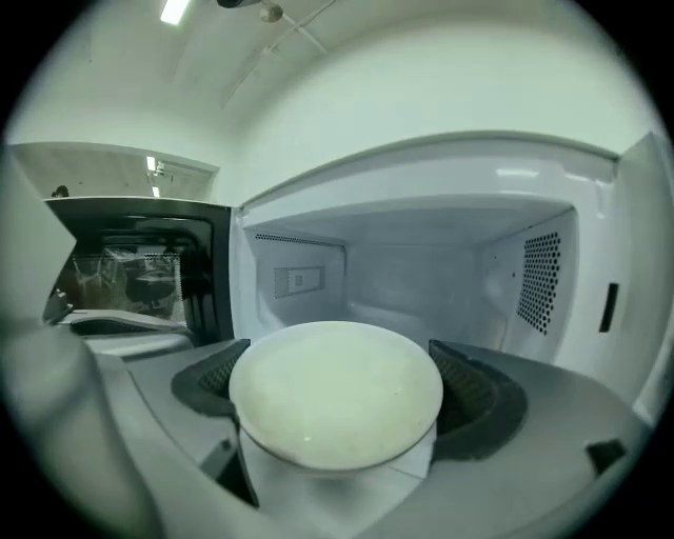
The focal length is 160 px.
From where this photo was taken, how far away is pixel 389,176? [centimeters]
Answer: I'd say 7.4 centimeters.
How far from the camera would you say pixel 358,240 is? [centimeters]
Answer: Close to 33.7 centimeters.
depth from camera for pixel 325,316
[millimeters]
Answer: 353 millimeters.
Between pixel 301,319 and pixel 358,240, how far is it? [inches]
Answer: Looks like 7.9 inches.
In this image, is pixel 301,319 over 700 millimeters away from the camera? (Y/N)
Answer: N
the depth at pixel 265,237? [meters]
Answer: About 0.207 meters.
